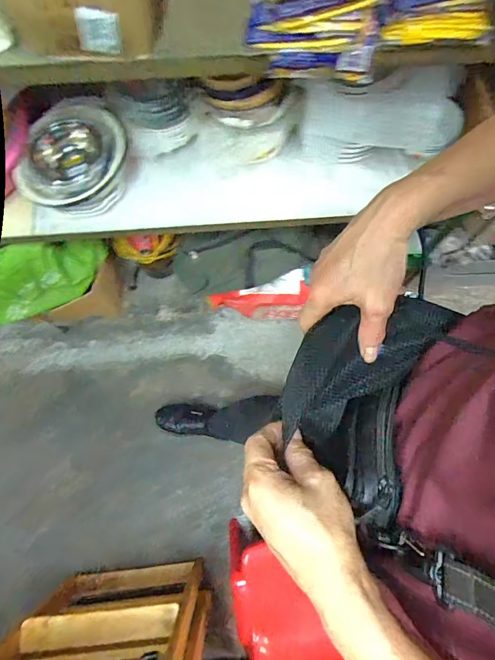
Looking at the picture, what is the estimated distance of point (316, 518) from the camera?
11.02 inches

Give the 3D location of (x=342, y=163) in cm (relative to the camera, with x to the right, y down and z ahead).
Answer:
(22.0, -38.9, 92.6)

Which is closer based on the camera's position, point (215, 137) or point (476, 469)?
point (476, 469)

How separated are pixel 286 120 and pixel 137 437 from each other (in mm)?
1003

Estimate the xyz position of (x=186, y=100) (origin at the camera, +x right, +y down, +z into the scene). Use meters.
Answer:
(-0.125, -0.466, 0.809)

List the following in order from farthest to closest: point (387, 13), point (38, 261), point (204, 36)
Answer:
1. point (38, 261)
2. point (204, 36)
3. point (387, 13)

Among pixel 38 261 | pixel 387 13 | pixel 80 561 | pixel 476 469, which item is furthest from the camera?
pixel 80 561

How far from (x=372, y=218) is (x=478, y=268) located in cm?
109.7

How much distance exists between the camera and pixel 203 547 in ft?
3.804

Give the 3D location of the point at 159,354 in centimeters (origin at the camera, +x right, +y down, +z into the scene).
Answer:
(-29.8, 8.3, 135.3)

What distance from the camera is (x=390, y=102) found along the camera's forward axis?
727mm

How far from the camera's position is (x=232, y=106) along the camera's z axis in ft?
2.666

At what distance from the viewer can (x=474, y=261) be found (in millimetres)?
1167

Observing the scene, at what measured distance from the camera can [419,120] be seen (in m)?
0.755

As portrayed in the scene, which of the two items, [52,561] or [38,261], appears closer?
[38,261]

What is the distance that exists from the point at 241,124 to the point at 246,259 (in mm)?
385

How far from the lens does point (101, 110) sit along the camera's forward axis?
0.834 meters

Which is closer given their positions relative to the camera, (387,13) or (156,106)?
(387,13)

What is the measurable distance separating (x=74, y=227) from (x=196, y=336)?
1.822 feet

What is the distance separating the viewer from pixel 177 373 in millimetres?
1326

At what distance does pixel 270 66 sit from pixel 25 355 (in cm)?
130.2

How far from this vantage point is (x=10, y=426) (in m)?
1.376

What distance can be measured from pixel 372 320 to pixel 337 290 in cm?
4.0
